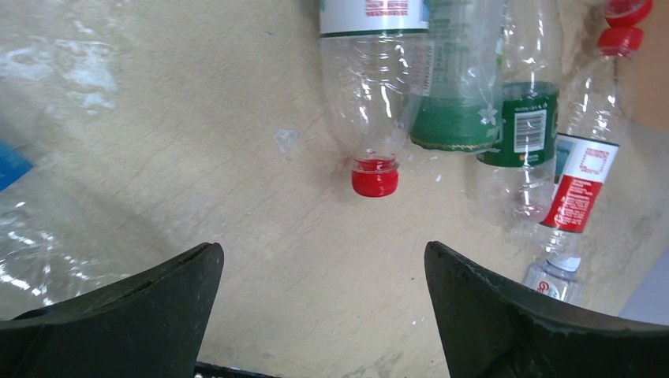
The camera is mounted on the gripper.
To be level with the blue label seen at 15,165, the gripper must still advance 3.0cm.
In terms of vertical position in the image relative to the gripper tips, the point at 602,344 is further down.
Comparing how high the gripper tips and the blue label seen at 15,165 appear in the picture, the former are lower.
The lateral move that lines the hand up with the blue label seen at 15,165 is 13.9cm to the left.
